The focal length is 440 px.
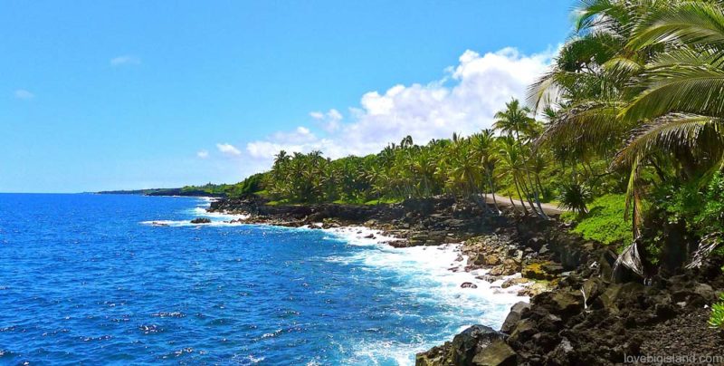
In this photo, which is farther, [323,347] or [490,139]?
[490,139]

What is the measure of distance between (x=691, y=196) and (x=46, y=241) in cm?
8177

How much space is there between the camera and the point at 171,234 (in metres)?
75.4

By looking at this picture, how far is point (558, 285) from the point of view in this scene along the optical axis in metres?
22.7

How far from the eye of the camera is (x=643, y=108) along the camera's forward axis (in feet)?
39.4

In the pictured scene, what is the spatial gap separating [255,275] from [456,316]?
21176 mm

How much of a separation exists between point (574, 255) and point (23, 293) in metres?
38.7

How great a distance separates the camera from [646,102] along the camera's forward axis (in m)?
11.8

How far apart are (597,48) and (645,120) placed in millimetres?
8208

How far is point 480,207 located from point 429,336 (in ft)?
141

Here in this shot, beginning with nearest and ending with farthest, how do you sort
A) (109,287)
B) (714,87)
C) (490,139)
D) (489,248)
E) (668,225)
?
(714,87)
(668,225)
(109,287)
(489,248)
(490,139)

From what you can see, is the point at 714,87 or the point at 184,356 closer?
the point at 714,87

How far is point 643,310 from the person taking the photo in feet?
42.0

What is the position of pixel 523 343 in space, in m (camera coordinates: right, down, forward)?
(4.85, 4.82, 13.10)

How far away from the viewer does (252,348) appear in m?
19.5

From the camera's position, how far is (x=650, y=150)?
46.2 ft

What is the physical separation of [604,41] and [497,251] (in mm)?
21701

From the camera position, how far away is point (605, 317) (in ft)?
43.8

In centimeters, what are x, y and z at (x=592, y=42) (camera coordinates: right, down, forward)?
(1145, -699, 2170)

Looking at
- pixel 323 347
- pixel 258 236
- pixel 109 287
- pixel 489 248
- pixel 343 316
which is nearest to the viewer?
pixel 323 347

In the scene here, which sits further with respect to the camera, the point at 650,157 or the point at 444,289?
the point at 444,289

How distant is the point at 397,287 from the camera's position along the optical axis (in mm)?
30188

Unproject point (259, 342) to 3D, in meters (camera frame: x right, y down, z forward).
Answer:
(-4.76, 7.41, 20.25)
